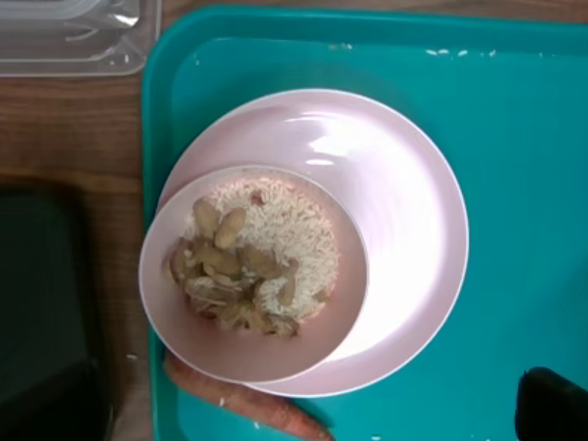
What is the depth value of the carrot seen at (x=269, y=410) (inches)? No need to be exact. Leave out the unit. 12
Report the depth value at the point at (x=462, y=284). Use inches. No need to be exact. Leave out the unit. 12
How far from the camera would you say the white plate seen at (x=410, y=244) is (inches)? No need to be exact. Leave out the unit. 12
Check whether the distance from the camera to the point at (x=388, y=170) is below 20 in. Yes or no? yes
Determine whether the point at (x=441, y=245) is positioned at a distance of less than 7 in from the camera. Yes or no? no
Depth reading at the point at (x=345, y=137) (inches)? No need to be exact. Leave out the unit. 11
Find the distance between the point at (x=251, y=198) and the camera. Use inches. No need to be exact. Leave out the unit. 11
